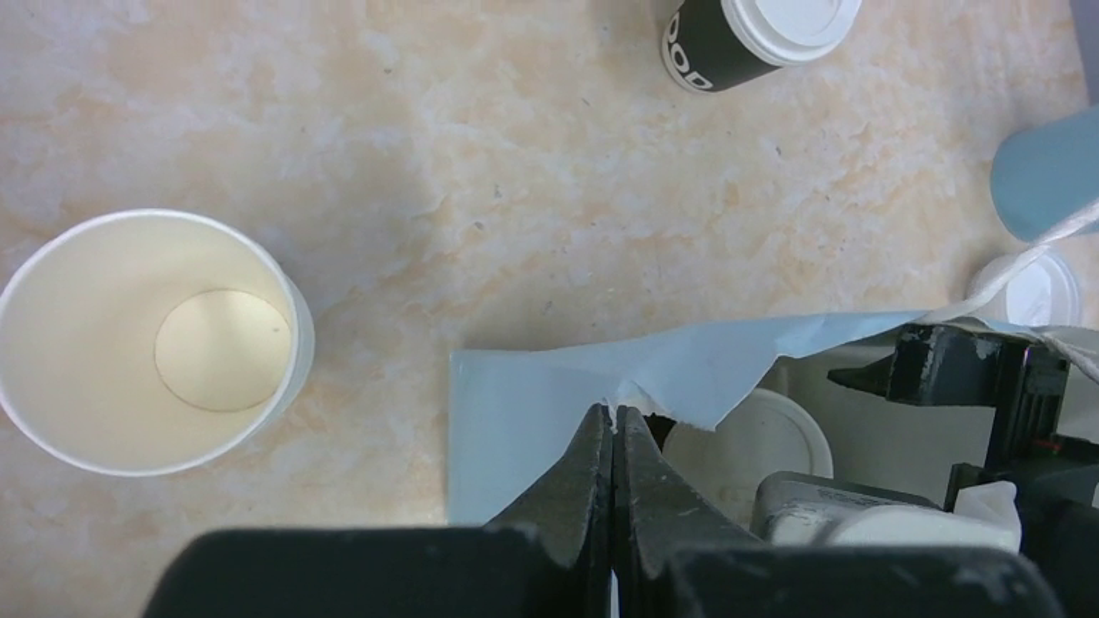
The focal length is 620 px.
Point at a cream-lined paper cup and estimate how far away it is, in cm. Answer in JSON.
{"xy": [157, 328], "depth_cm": 29.1}
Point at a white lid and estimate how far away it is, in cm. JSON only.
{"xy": [792, 29], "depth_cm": 34.5}
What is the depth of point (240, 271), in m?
0.27
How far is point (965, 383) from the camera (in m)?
0.18
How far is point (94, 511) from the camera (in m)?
0.33
